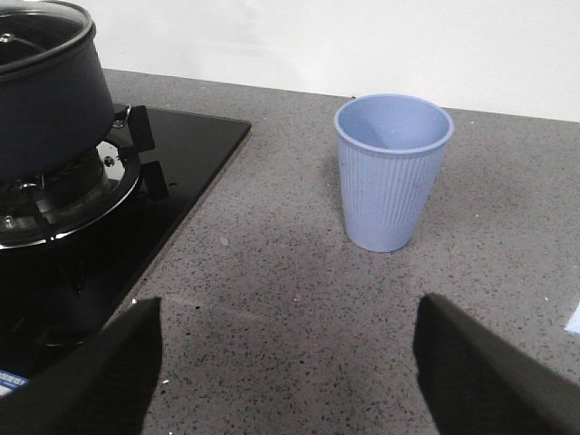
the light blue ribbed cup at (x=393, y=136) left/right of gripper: right
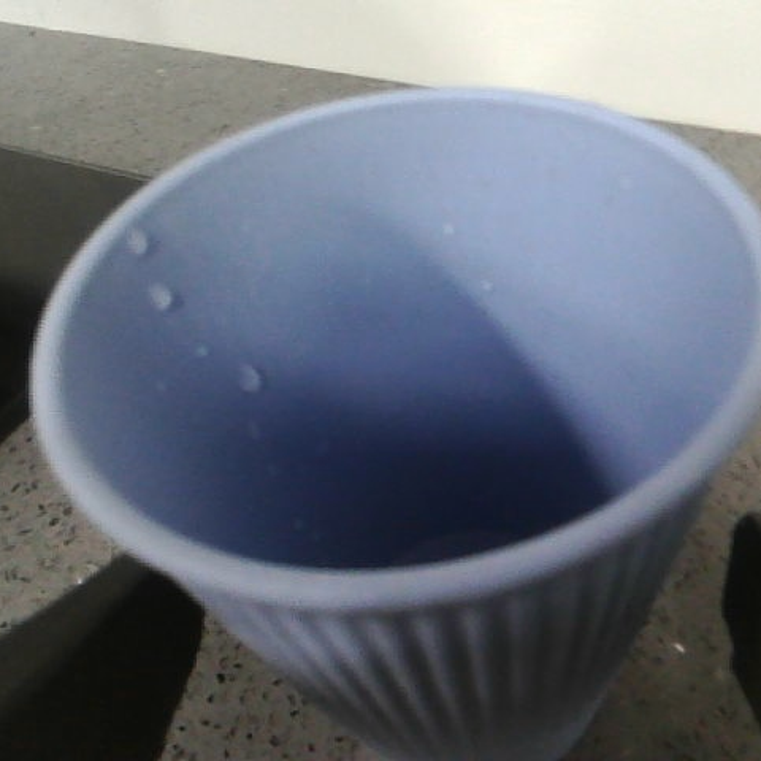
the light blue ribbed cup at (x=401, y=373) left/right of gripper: left
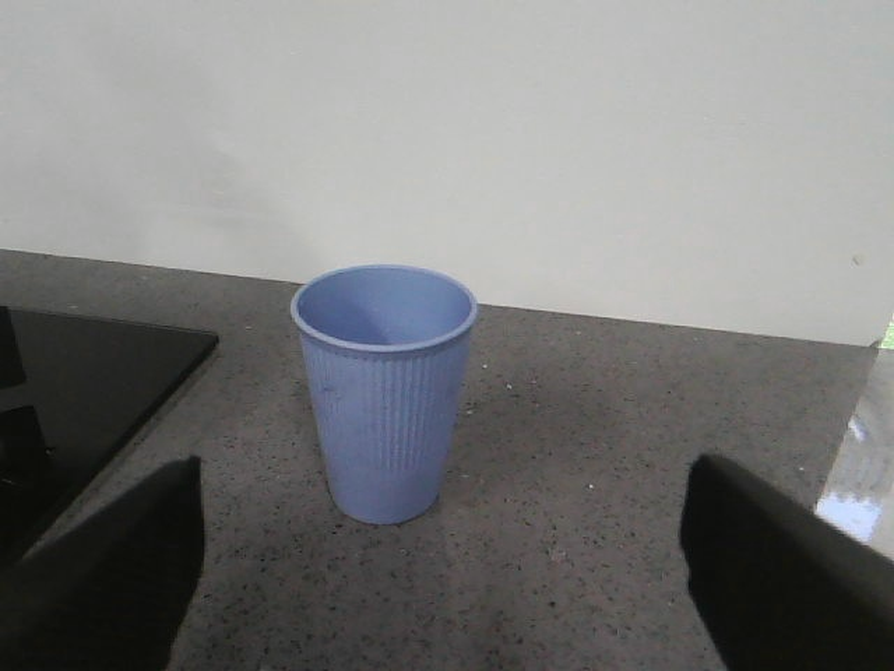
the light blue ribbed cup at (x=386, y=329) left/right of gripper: left
